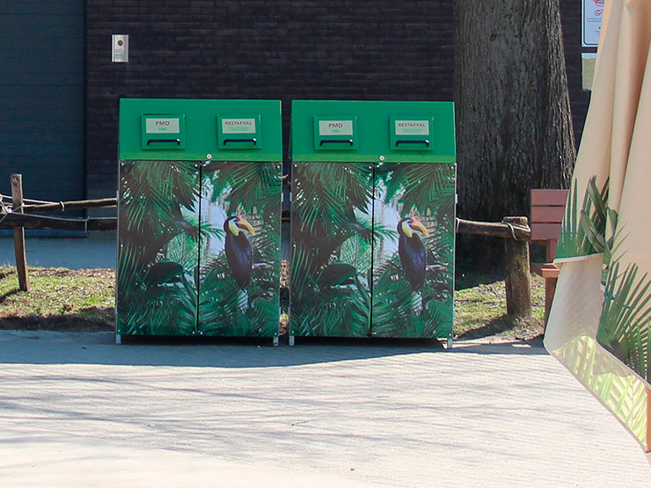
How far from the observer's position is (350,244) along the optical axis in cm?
1015

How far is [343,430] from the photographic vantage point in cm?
785

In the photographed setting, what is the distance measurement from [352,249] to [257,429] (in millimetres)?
2553

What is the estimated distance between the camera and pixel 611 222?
5208 millimetres

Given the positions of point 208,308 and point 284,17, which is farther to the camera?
point 284,17

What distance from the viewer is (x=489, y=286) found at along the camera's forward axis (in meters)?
12.3

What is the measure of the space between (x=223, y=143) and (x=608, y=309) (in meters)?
5.32

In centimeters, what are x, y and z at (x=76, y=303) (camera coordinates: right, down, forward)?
(-189, 45, 1164)

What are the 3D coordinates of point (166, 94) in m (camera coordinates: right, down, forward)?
(-1.69, -1.59, 16.35)

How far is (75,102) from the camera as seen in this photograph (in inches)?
655

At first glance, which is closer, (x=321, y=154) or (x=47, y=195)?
(x=321, y=154)

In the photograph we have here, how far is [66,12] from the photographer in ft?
54.3

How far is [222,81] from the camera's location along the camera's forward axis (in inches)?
652

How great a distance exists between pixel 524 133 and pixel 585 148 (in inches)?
283

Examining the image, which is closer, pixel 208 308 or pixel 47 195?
pixel 208 308

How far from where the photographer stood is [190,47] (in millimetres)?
16497

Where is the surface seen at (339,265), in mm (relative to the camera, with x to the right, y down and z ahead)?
(88, 143, 10211)

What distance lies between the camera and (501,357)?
10.0 m

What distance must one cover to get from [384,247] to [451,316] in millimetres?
646

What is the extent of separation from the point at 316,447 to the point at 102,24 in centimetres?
982

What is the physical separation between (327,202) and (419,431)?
2.60 m
